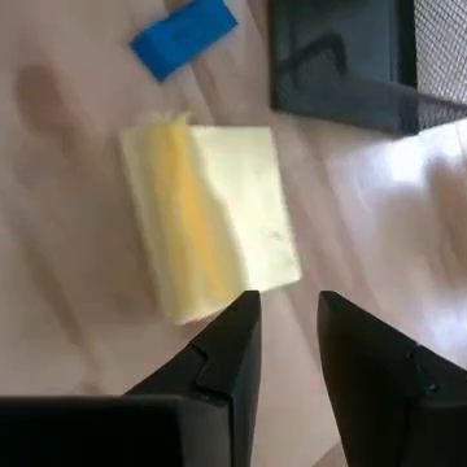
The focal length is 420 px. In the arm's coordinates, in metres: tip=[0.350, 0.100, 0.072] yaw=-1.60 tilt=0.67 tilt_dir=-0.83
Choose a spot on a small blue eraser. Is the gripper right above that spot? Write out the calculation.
Small blue eraser: pixel (167, 44)
Spot straight below the gripper: (212, 295)
Error right in the image ≈ -0.012 m
Error up in the image ≈ 0.105 m
Image right, in the arm's axes = (cos(yaw), sin(yaw)) = (cos(-1.60), sin(-1.60)) = (-0.029, -1.000)
Image up, in the arm's axes = (-sin(yaw), cos(yaw)) = (1.000, -0.029)
Move = error right × image right + error up × image up = -0.012 × (-0.029, -1.000) + 0.105 × (1.000, -0.029) = (0.105, 0.009) m
Goal = tip + move = (0.350, 0.100) + (0.105, 0.009) = (0.455, 0.109) m
Distance to move = √(0.105² + 0.009²) = 0.105 m
Lined up (within 0.02 m)? 0.105 ≥ 0.02, so no
